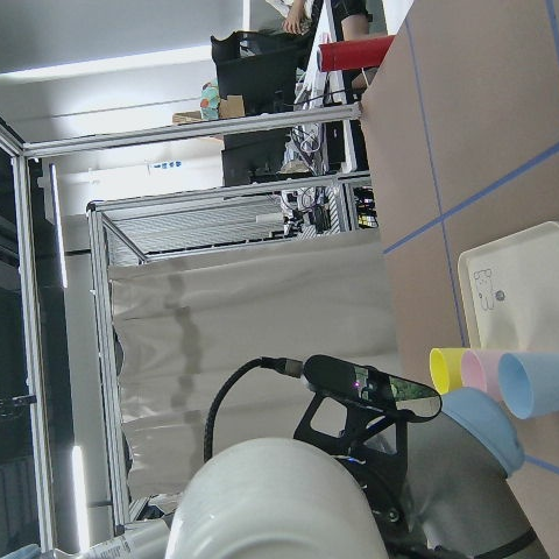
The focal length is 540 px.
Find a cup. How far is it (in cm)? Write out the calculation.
Location: (540, 383)
Opposite edges: (545, 353), (545, 414)
Span in the image = 414 - 353 = 61 px
Actual span ~ 6.9 cm
Distance from the camera = focal length * actual span / span in the image = 540 * 6.9 / 61 = 61.1 cm
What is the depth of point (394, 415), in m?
0.394
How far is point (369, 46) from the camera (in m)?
1.266
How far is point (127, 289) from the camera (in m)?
2.001
